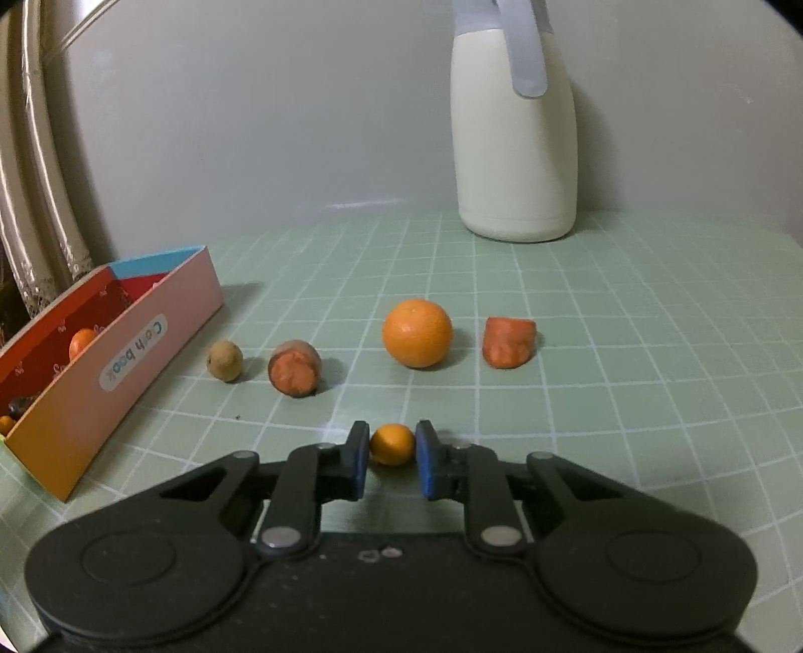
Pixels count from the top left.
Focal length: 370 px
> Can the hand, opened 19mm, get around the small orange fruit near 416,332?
nope
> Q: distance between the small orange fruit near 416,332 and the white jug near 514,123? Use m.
0.217m
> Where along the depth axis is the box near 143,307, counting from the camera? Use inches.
8.8in
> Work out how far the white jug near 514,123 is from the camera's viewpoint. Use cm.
27.0cm
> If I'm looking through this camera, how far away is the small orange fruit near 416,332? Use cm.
19.6cm
